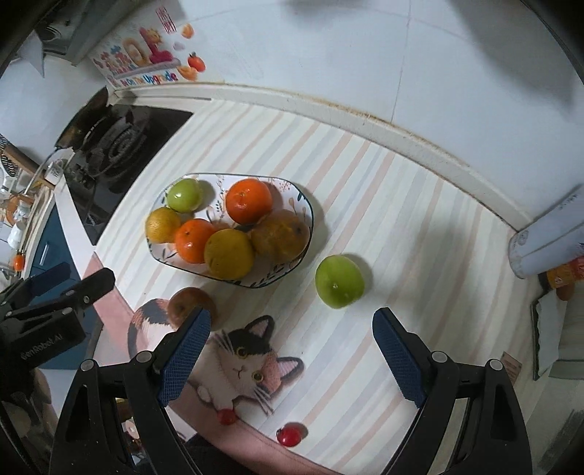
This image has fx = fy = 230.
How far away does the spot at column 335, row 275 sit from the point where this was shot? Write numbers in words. Two hundred thirty-seven millimetres.
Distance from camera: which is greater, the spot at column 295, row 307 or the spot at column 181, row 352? The spot at column 295, row 307.
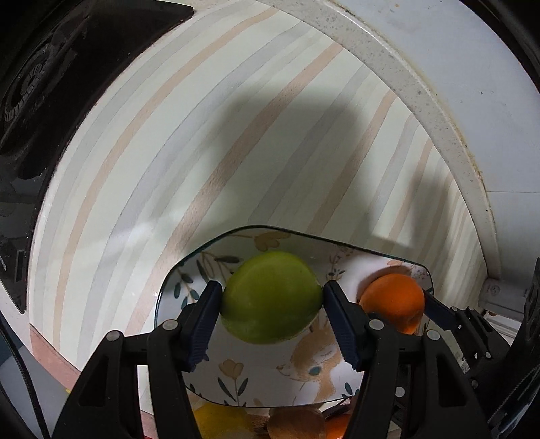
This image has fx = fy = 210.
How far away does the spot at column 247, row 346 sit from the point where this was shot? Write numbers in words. One hundred forty-eight millimetres.
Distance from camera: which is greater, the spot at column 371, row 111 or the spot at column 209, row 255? The spot at column 371, row 111.
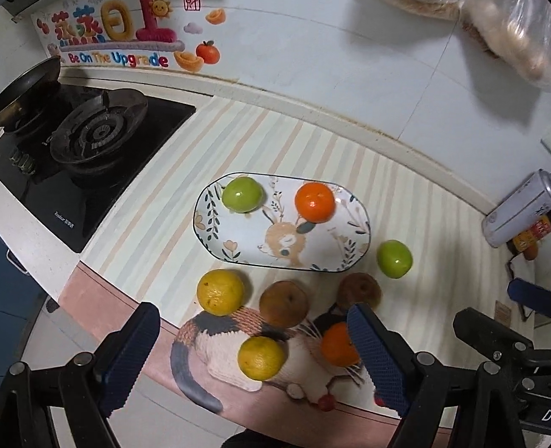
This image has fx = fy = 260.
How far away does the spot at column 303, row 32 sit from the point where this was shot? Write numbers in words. Three hundred seventy millimetres.
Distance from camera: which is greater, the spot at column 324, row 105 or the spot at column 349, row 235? The spot at column 324, row 105.
